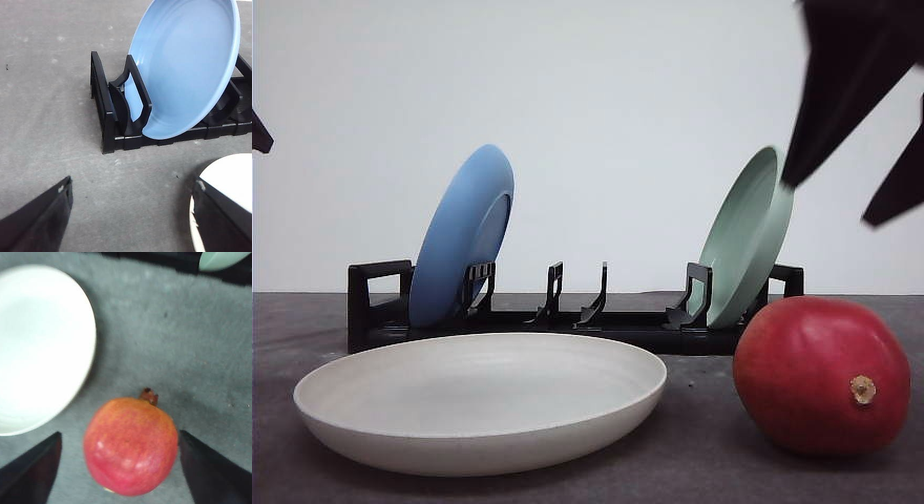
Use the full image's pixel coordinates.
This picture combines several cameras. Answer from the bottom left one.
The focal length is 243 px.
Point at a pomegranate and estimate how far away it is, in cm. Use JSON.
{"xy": [131, 445], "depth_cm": 16.8}
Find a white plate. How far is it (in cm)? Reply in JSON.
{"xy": [18, 349], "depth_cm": 29.9}
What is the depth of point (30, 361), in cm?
28.9
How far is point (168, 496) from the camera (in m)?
0.222
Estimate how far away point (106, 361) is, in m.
0.265
